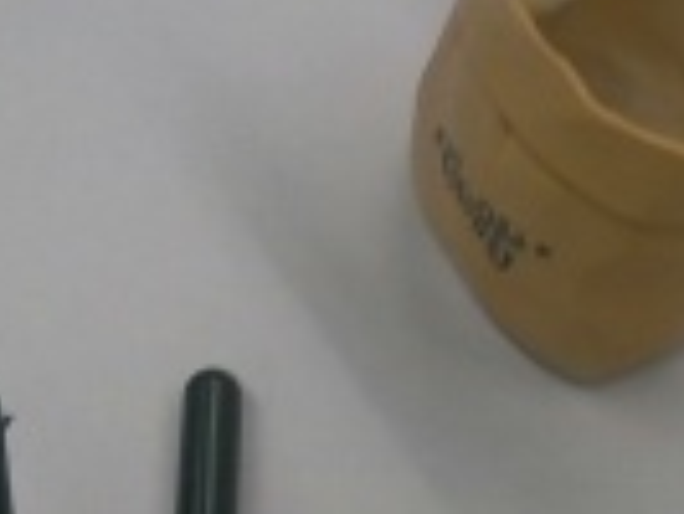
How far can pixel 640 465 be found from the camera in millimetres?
227

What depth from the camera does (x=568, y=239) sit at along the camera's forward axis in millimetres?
198

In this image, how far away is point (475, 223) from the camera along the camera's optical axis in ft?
0.73

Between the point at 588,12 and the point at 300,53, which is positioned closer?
the point at 588,12

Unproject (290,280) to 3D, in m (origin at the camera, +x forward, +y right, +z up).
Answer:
(0.249, -0.011, -0.006)

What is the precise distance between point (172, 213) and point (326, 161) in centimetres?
3.8

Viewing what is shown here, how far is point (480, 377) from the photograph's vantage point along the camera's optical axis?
9.32 inches

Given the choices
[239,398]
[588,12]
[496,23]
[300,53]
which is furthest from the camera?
[300,53]

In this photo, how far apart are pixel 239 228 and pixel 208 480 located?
0.214 ft

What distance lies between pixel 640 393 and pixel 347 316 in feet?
0.21

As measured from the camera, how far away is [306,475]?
0.22 m

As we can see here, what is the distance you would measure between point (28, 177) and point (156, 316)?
1.89 inches

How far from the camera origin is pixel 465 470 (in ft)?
0.74

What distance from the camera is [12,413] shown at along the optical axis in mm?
229

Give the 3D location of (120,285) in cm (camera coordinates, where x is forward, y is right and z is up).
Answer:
(24.6, -4.8, -0.7)

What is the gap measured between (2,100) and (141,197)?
4.4 cm

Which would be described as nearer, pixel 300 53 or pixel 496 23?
pixel 496 23

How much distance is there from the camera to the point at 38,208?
257mm

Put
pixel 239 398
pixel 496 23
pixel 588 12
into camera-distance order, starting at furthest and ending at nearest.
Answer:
pixel 588 12
pixel 239 398
pixel 496 23

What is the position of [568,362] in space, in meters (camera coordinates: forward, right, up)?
(0.225, 0.046, -0.022)

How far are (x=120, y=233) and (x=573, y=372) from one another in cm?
10.4

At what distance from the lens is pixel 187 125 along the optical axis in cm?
27.2
